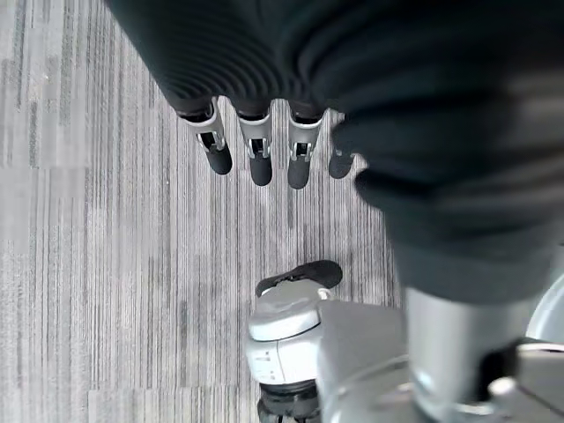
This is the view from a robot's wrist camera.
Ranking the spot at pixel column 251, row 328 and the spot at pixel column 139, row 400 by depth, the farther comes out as the spot at pixel column 139, row 400.
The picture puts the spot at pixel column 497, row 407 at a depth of 11.3 cm.
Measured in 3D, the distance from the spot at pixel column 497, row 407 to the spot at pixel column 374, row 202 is 11.4 cm.
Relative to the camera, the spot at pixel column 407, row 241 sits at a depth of 6.5 cm.
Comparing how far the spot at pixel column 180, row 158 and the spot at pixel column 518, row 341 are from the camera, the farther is the spot at pixel column 180, row 158.
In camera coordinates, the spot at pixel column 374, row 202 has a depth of 6.6 cm.
